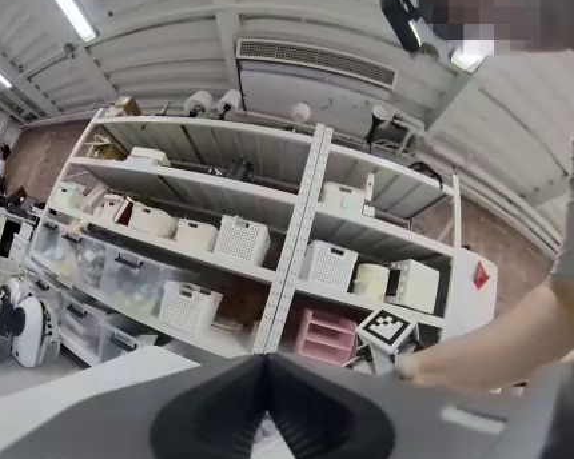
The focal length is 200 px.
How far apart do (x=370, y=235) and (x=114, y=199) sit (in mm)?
1684

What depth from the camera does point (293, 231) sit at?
1037mm

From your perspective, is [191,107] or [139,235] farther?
[191,107]

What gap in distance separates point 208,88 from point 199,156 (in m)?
1.114

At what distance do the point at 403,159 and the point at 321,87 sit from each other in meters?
1.069

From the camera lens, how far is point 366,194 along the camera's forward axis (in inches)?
47.83

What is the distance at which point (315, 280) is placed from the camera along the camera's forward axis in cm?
99.9

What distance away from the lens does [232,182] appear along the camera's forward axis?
1.098 metres

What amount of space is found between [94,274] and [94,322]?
0.292 meters

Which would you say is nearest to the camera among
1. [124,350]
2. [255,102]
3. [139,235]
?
[124,350]

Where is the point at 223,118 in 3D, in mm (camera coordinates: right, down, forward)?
(-439, -832, 1363)

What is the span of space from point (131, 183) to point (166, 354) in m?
1.645

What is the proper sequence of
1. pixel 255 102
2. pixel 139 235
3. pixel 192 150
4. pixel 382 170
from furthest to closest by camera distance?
pixel 255 102 > pixel 192 150 > pixel 382 170 > pixel 139 235

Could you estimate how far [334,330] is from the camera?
94.4cm

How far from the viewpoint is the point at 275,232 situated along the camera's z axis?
169.2 centimetres

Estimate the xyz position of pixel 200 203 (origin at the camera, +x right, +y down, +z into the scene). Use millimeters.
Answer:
(-692, -226, 1548)

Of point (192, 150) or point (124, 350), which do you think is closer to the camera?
point (124, 350)

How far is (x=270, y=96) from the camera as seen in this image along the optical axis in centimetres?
173.5

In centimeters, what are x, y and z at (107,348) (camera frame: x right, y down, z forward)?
(-99.4, 64.9, 73.3)

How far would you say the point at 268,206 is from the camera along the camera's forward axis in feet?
4.172

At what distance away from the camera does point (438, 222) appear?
192.9 cm

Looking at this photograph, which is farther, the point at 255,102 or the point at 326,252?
the point at 255,102

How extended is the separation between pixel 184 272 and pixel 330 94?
1794 millimetres
